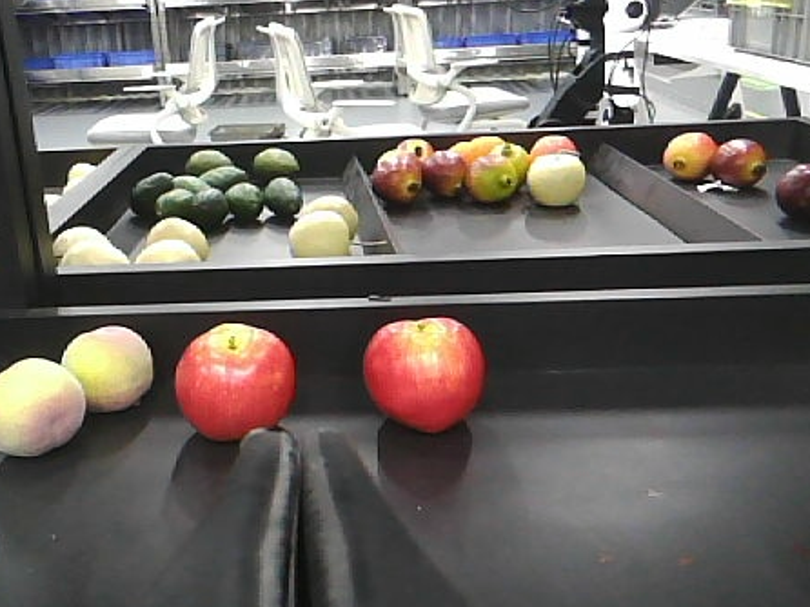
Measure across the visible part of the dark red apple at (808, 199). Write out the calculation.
True size ≈ 7.3 cm
Opposite edges: (808, 164), (808, 220)
Size in the image = 220 - 164 = 56 px
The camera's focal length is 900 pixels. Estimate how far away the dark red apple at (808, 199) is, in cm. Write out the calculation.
Distance from the camera = focal length * true size / size in the image = 900 * 7.3 / 56 = 117.3 cm
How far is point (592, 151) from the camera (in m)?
1.54
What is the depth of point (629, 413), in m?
0.74
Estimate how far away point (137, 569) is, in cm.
58.4
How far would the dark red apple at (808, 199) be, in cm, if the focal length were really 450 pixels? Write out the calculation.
Distance from the camera = focal length * true size / size in the image = 450 * 7.3 / 56 = 58.7 cm
